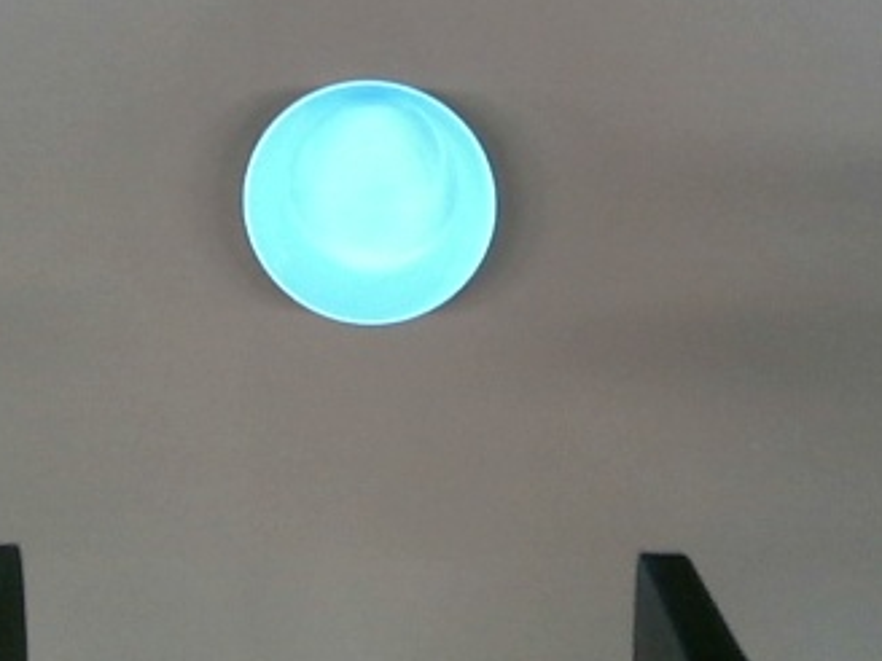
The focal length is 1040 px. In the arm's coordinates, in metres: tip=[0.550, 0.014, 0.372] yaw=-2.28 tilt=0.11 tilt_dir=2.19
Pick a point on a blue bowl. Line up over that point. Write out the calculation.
Blue bowl: pixel (367, 178)
Where the gripper would land: (398, 147)
Gap right in the picture: about -0.016 m
Gap up in the picture: about -0.016 m
Picture right, in the arm's axes = (cos(yaw), sin(yaw)) = (cos(-2.28), sin(-2.28)) = (-0.651, -0.759)
Picture up, in the arm's axes = (-sin(yaw), cos(yaw)) = (0.759, -0.651)
Move = gap right * picture right + gap up * picture up = -0.016 * (-0.651, -0.759) + (-0.016) * (0.759, -0.651) = (-0.002, 0.023) m
Target = tip + move = (0.550, 0.014) + (-0.002, 0.023) = (0.548, 0.037) m
Length of the move = sqrt((-0.002)^2 + 0.023^2) = 0.023 m
Already lined up (within 0.02 m)? 0.023 >= 0.02, so no
